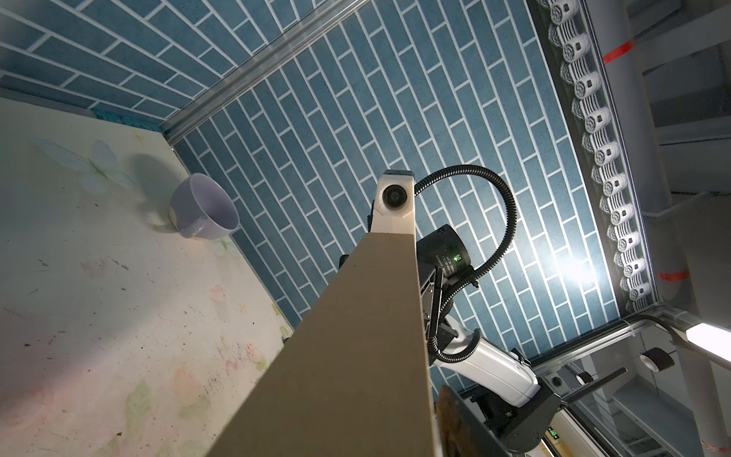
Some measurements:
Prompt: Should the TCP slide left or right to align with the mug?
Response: It's left for the mug.

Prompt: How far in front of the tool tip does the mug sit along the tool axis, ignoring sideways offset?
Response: Still 36.4 centimetres.

